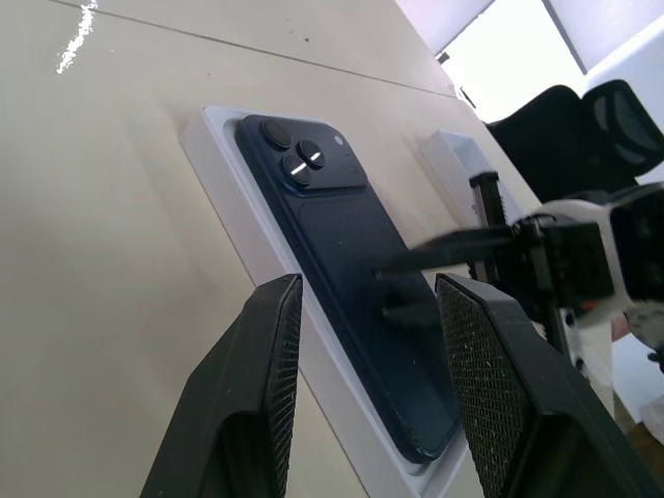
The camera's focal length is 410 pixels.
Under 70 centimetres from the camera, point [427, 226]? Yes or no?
yes
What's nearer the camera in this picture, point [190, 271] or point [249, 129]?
point [190, 271]
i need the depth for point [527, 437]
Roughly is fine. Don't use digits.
six centimetres
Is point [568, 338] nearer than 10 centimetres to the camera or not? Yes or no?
no
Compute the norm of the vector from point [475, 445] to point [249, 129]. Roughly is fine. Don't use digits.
fifteen centimetres
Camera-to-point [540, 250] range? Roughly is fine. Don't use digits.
nineteen centimetres
